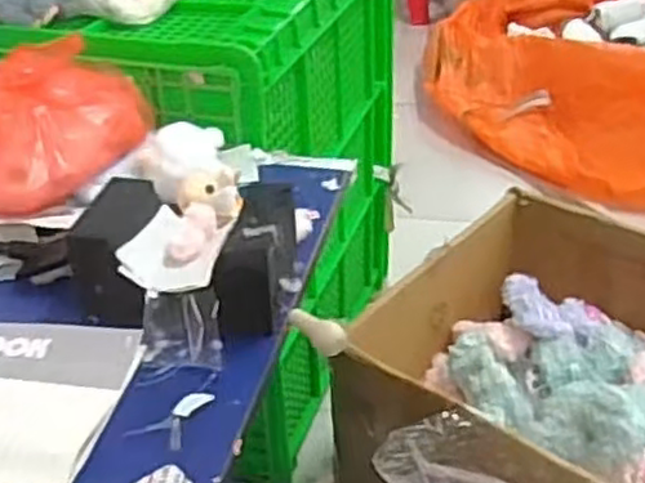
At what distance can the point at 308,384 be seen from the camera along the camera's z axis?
1.239 metres

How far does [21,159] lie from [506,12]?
77.07 inches

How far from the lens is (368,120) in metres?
1.311

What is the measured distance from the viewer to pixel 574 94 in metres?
2.002

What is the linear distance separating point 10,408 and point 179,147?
1.009 ft

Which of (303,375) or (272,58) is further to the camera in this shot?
(303,375)

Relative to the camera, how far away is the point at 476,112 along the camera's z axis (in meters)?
2.000

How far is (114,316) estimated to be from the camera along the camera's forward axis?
663 millimetres

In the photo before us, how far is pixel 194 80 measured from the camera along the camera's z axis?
86.3 cm

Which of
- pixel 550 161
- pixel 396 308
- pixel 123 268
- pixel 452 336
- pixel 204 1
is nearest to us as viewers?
pixel 123 268

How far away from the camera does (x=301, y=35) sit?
977 millimetres

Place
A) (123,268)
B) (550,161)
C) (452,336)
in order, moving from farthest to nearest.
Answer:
(550,161) → (452,336) → (123,268)

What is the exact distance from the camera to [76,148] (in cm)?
75.2

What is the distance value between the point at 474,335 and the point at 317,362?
0.750 ft

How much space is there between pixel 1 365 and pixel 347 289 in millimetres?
785

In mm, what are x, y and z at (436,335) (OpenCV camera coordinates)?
(168, 138, 1247)

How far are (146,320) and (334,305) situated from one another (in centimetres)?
70.3

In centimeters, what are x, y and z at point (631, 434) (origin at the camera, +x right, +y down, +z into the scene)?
(36.2, 22.6, 98.7)

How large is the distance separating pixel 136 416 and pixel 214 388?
58 mm

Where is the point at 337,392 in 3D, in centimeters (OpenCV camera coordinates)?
(1.9, 19.3, 109.3)

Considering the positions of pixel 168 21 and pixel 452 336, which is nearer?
pixel 168 21

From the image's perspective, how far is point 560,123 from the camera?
2045 mm

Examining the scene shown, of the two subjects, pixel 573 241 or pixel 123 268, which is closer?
pixel 123 268
